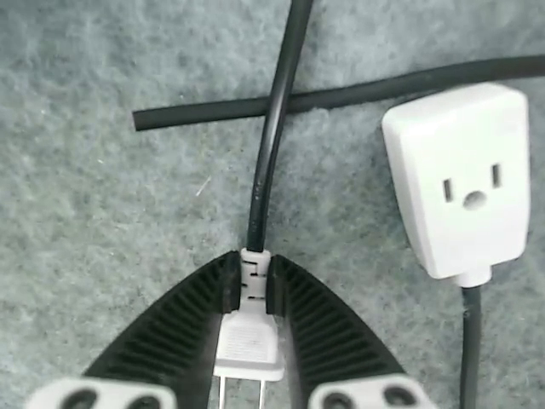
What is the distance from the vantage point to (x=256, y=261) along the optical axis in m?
0.115

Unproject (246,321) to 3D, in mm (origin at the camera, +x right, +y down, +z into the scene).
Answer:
(-11, 37, 120)

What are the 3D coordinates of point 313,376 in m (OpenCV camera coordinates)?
(0.007, 0.037, 0.083)

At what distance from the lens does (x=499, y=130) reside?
0.092 meters

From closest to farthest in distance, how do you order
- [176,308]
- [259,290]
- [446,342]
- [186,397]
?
[186,397] < [176,308] < [259,290] < [446,342]

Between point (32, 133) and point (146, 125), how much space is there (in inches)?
1.57

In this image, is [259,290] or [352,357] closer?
[352,357]

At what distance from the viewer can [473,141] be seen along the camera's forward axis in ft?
0.304

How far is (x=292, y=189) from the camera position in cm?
11.8

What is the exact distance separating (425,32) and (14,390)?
0.187 m

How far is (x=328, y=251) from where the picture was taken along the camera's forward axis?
0.126 meters

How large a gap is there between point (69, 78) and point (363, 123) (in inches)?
3.28

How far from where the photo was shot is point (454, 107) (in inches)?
3.59

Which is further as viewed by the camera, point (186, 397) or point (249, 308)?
point (249, 308)

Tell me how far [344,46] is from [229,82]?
0.108ft

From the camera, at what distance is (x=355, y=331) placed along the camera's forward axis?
0.092 m

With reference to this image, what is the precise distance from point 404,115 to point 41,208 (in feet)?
0.362

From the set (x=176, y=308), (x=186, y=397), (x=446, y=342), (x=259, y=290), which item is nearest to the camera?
(x=186, y=397)

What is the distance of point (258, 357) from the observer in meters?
0.124

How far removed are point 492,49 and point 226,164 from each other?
0.265ft

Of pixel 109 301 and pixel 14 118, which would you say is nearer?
pixel 14 118

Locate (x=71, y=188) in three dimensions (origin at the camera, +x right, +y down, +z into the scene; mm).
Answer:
(-64, -5, 117)

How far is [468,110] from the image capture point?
0.090 metres
